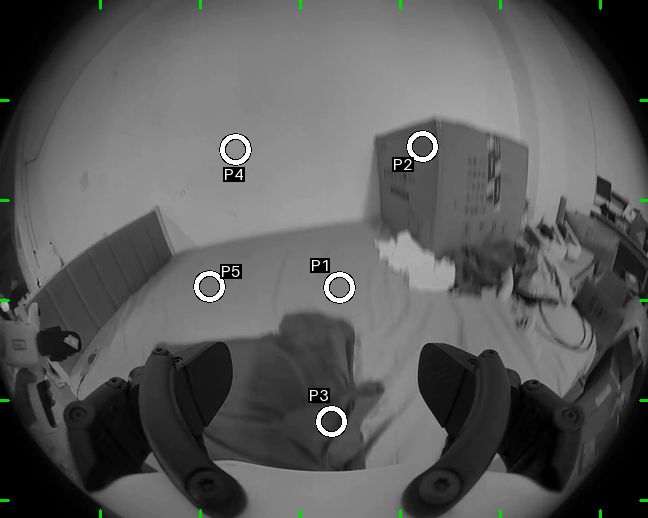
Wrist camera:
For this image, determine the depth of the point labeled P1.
Looks like 0.602 m.
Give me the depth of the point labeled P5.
Close to 0.698 m.
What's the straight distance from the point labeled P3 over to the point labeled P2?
Somewhere around 0.778 m.
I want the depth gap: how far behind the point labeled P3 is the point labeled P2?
Roughly 0.261 m.
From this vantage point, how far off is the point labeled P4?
Roughly 0.926 m from the viewpoint.
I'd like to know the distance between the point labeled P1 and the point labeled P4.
0.980 m
